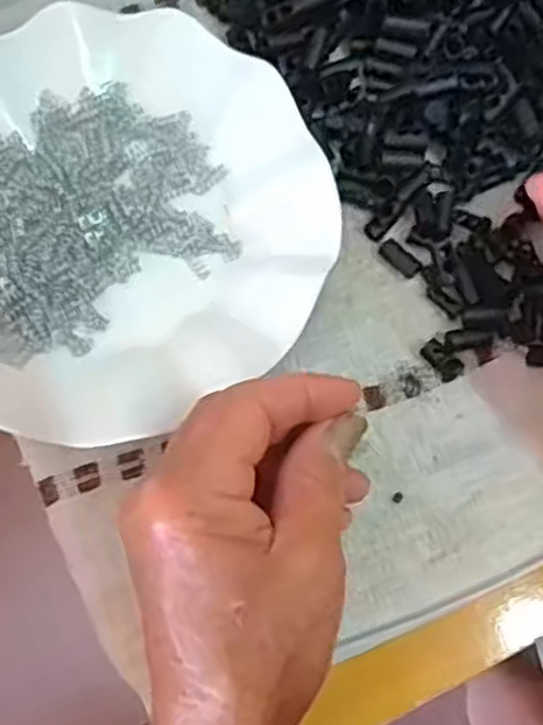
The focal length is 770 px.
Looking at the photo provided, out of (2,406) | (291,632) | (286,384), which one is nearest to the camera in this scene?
(291,632)

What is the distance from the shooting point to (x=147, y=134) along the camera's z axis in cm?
34.4

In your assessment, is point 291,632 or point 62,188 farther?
point 62,188

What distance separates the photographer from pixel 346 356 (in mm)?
329

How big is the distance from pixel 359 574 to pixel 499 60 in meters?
0.230

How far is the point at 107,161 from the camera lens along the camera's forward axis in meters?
0.341

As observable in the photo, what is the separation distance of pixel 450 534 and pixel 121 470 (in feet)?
0.444

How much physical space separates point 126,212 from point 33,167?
4.4cm

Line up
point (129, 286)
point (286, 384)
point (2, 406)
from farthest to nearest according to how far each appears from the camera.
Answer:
point (129, 286), point (2, 406), point (286, 384)

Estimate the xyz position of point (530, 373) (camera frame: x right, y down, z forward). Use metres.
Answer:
(0.109, 0.005, 0.329)

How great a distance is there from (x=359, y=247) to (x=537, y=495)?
0.128 m

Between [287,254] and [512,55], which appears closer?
[287,254]

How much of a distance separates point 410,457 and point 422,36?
7.09 inches

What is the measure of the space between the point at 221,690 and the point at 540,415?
0.183 meters

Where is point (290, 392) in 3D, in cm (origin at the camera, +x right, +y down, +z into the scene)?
(0.6, 1.0, 25.8)

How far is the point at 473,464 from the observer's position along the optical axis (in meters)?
0.317

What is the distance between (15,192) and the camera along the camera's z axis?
13.06 inches

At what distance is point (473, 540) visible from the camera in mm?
307

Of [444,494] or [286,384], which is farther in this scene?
[444,494]

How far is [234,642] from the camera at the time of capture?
214mm

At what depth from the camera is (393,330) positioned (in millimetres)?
334

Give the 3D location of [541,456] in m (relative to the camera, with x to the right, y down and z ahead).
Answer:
(0.111, 0.039, 0.319)

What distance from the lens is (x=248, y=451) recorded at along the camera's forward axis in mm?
240
